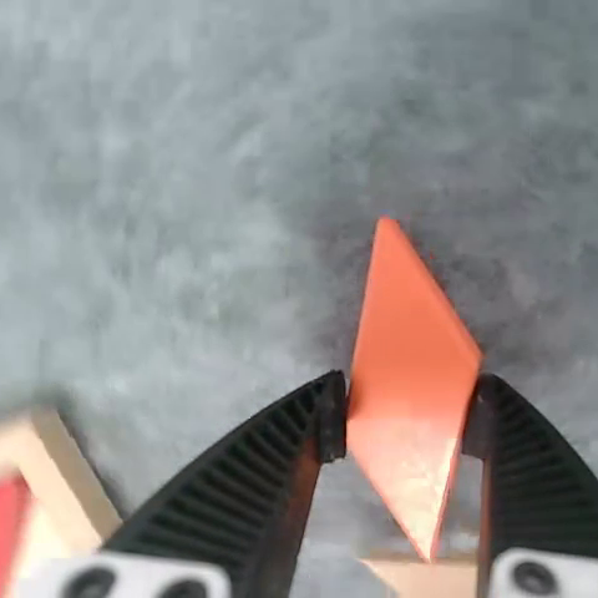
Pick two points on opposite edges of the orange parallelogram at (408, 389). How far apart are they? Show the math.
True size ≈ 2.5 cm
Edges: (352, 379), (468, 400)
Size in pixels = sqrt((468 - 352)^2 + (400 - 379)^2) = 118 px
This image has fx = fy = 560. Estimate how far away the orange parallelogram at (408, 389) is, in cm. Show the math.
Distance = focal length * true size / size in pixels = 560 * 2.5 / 118 = 11.9 cm
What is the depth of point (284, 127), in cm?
11.9
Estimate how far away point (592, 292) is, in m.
0.120
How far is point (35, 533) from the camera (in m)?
0.149
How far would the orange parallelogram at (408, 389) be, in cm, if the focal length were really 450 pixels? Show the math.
Distance = focal length * true size / size in pixels = 450 * 2.5 / 118 = 9.5 cm
